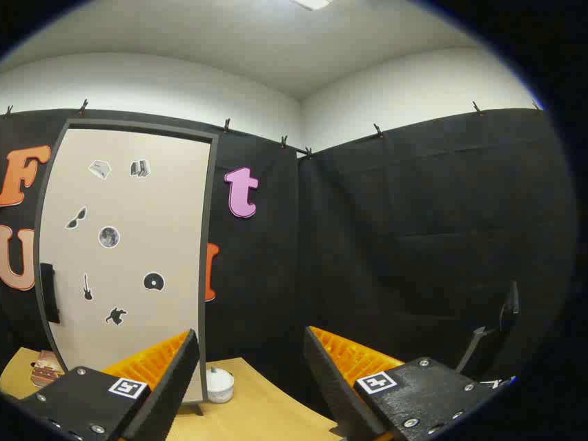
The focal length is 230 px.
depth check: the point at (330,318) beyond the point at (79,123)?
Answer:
Yes.
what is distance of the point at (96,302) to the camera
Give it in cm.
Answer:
Measured from the camera, the point at (96,302) is 29.6 cm away.
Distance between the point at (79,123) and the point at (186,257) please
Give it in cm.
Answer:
The direct distance between the point at (79,123) and the point at (186,257) works out to 47.3 cm.
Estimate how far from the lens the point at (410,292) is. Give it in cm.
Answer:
The distance between the camera and the point at (410,292) comes out to 91.9 cm.
